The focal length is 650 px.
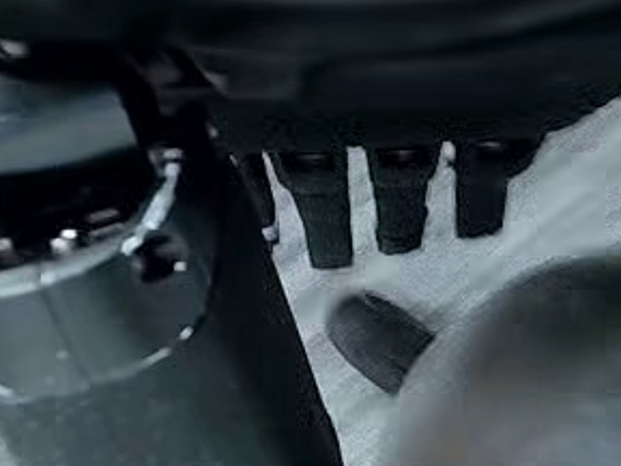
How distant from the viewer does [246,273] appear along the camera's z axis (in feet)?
0.226

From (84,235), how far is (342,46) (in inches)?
1.13

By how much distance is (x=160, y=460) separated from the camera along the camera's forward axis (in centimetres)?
6.7

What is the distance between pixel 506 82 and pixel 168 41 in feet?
0.108

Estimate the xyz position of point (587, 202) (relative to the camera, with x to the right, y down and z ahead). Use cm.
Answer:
(22.7, -2.4, 53.3)

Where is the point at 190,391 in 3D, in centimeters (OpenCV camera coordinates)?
(-1.2, 1.6, 6.5)

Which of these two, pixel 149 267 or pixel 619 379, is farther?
pixel 619 379

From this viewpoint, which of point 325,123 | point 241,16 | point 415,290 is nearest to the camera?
point 241,16

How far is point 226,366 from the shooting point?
6.6 cm

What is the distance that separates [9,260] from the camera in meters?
0.062

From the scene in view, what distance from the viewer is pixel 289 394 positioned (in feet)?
0.245

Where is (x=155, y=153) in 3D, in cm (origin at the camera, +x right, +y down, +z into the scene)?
(-1.4, -0.7, 6.2)

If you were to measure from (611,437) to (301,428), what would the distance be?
1.91 inches

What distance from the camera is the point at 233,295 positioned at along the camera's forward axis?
0.218ft

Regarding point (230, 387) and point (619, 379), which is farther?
point (619, 379)

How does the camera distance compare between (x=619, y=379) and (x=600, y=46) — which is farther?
(x=619, y=379)

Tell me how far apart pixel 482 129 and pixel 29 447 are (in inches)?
2.43

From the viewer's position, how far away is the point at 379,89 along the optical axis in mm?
66

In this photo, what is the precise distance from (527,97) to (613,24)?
0.014 metres

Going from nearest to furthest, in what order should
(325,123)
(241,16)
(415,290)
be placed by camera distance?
(241,16) < (325,123) < (415,290)

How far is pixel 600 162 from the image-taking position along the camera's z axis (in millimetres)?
542

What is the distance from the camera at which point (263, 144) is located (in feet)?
0.256
